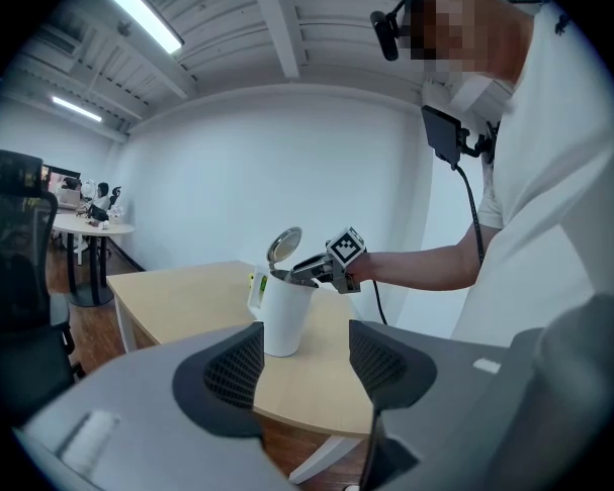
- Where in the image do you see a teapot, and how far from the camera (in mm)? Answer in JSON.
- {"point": [284, 318], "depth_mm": 364}
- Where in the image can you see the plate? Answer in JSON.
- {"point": null}
